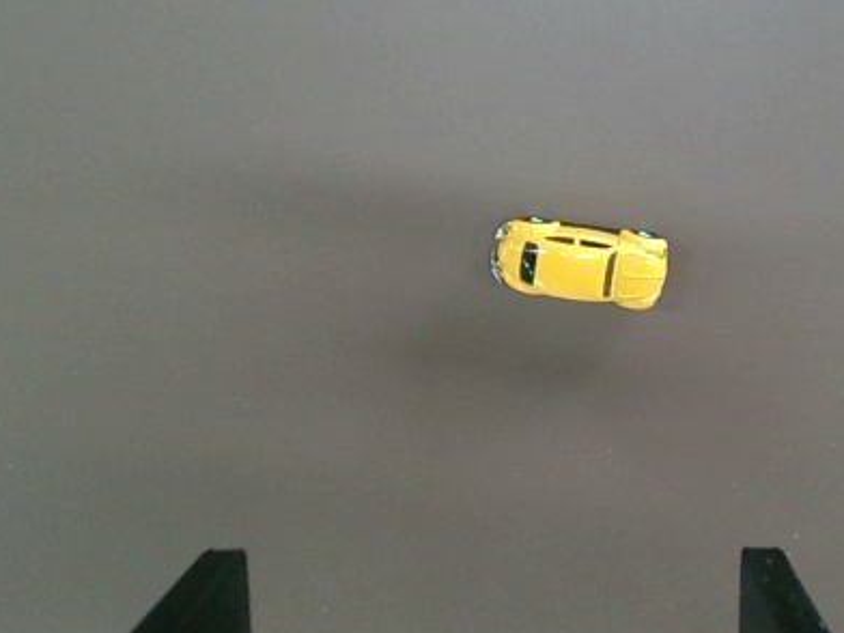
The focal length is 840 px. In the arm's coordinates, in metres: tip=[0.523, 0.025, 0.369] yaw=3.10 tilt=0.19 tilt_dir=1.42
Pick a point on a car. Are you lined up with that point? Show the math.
Car: pixel (580, 265)
Where the gripper would land: (544, 179)
Error right in the picture ≈ 0.021 m
Error up in the picture ≈ -0.045 m
Picture right, in the arm's axes = (cos(yaw), sin(yaw)) = (cos(3.10), sin(3.10)) = (-0.999, 0.042)
Picture up, in the arm's axes = (-sin(yaw), cos(yaw)) = (-0.042, -0.999)
Move = error right × picture right + error up × picture up = 0.021 × (-0.999, 0.042) + (-0.045) × (-0.042, -0.999) = (-0.019, 0.046) m
Target = tip + move = (0.523, 0.025) + (-0.019, 0.046) = (0.504, 0.071) m
Distance to move = √((-0.019)² + 0.046²) = 0.050 m
Lined up (within 0.02 m)? 0.050 ≥ 0.02, so no
